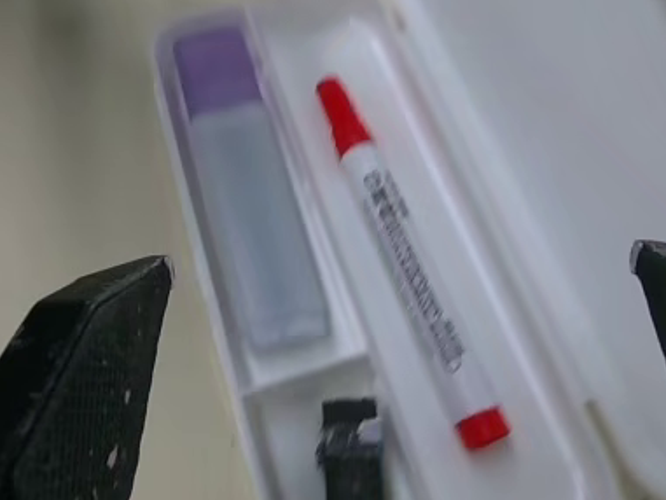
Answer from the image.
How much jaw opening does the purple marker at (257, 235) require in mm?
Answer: 29
